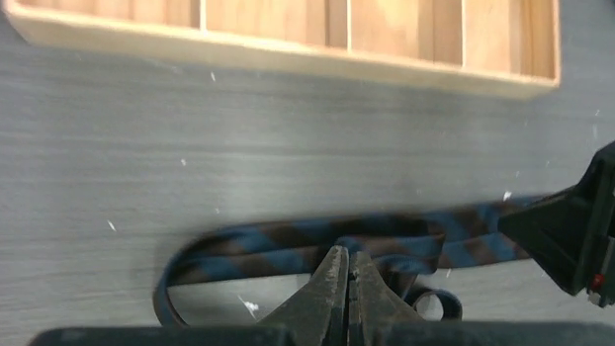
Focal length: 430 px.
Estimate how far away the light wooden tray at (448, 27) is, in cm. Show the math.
Real size ≈ 44.4 cm
Edges: (20, 32), (559, 32)
Apparent size = 559 - 20 = 539 px
Distance from the camera = focal length × real size / apparent size = 430 × 44.4 / 539 = 35.4 cm
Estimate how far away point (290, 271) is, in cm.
35.4
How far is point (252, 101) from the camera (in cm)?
35.2
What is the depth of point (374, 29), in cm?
39.1
